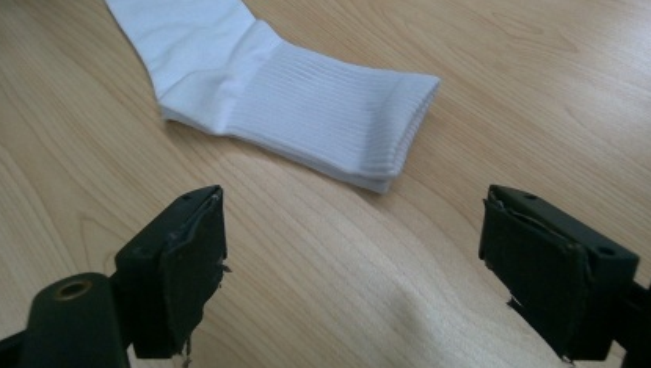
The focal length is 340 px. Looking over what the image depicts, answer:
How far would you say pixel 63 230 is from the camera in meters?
0.177

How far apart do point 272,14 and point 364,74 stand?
0.099 metres

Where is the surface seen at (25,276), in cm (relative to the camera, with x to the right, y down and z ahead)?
(-14.8, 4.6, 16.7)

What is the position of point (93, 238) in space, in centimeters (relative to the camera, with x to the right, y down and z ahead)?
(-12.0, 2.8, 17.4)

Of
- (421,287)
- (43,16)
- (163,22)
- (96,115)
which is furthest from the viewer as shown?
(43,16)

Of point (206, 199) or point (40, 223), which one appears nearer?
point (206, 199)

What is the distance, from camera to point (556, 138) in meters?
0.191

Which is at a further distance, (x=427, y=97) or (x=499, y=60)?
(x=499, y=60)

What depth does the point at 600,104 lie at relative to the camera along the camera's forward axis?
0.201m

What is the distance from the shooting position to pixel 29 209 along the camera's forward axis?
0.184 meters

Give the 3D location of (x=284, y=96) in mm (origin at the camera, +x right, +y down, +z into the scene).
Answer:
(-24, -51, 199)

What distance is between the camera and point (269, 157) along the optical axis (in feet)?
0.633

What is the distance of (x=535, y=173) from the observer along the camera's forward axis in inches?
7.17

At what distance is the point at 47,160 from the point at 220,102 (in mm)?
109

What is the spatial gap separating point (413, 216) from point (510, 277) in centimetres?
8.8

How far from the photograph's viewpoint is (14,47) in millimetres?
246

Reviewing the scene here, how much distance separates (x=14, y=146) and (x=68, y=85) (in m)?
0.051

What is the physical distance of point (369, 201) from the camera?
0.178 m

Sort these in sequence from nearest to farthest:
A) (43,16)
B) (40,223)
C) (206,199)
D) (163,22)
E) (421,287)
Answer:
(206,199), (421,287), (40,223), (163,22), (43,16)

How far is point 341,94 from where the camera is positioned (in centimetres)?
19.9

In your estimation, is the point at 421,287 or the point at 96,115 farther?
the point at 96,115

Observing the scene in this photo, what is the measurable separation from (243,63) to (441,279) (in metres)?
0.167

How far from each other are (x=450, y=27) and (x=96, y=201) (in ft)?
0.817
